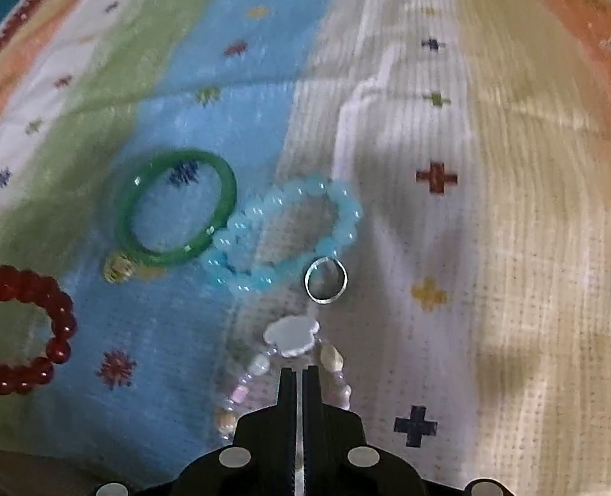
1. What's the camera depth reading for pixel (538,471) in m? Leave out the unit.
0.120
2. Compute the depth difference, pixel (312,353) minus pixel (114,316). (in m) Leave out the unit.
-0.027
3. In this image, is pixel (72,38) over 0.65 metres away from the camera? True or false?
False.
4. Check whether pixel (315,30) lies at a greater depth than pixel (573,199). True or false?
True.
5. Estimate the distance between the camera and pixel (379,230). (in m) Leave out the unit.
0.178
